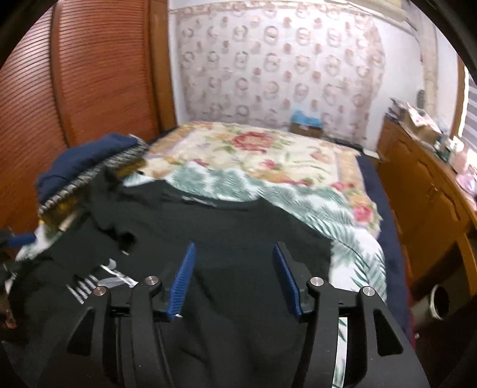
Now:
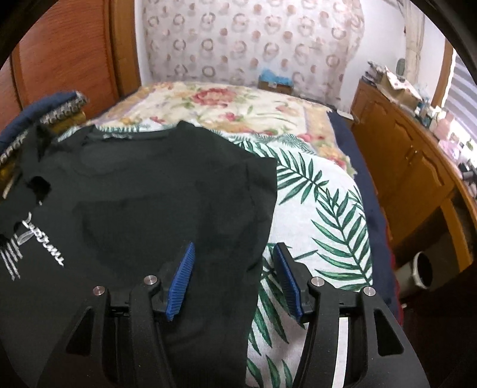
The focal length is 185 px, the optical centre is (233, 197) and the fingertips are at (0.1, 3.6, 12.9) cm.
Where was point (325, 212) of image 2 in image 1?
[359, 272]
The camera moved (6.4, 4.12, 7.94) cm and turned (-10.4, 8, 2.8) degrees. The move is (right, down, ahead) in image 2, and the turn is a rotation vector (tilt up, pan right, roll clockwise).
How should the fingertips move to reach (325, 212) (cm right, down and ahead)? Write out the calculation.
Match in image 1: (359, 272)
Lens distortion: too large to triangulate
Depth ≈ 15.0 cm
Right of the camera ≈ 8.3 cm
Down from the camera ≈ 1.3 cm
From the fingertips = (right, down, depth) − fingertips = (8.3, 1.3, 15.0) − (0.1, 3.6, 12.9) = (8.2, -2.3, 2.1) cm
Between the fingers? no
